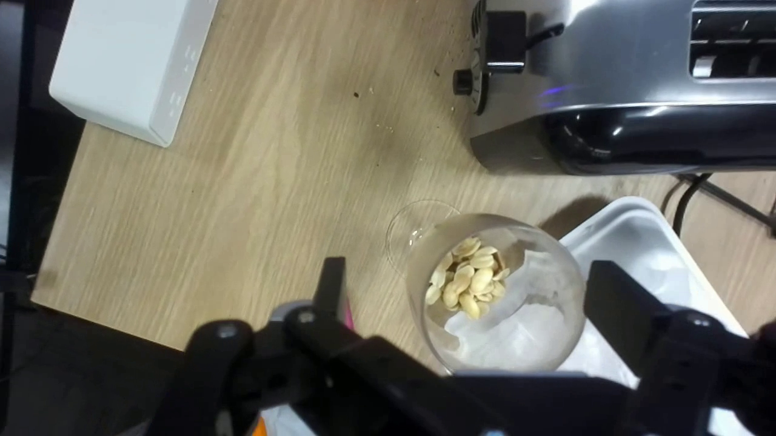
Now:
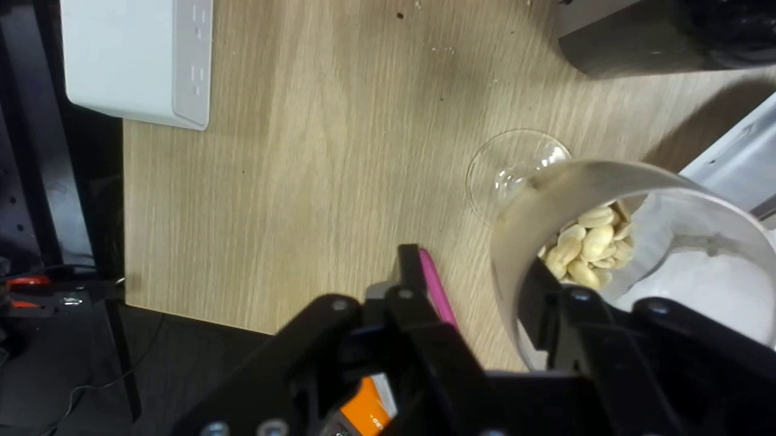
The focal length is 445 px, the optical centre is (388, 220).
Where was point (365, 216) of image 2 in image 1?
[296, 249]
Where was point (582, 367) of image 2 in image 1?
on the gripper
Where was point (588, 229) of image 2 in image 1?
[476, 269]
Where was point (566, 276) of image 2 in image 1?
[457, 304]
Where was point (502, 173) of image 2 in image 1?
[415, 232]
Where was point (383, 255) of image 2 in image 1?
[305, 287]
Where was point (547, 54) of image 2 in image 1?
[460, 148]
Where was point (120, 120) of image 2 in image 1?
[83, 122]
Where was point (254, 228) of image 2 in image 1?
[189, 244]
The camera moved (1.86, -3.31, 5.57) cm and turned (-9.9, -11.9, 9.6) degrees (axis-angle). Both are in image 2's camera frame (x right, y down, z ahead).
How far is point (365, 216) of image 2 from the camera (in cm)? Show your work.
Same point in image 1: (296, 249)
Lens distortion: small
Corrected for the turn = (296, 249) rotated by (9.9, 11.9, -9.6) degrees = (389, 179)
Disparity in y = 179 − 216 = -37 px
Pixels from centre = 179 − 220 = -41 px
Depth = (focal length × move down − pixels from centre × move ahead) ÷ disparity = (445 × (-3.31) − (-41) × 5.57) ÷ (-37) = (-1472.95 − (-228.37)) ÷ (-37) = -1244.58 ÷ (-37) = 33.6 cm
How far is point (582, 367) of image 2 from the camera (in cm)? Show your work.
Same point in image 1: it moves with the camera, so can't triangulate
Estimated depth ≈ 9.7 cm
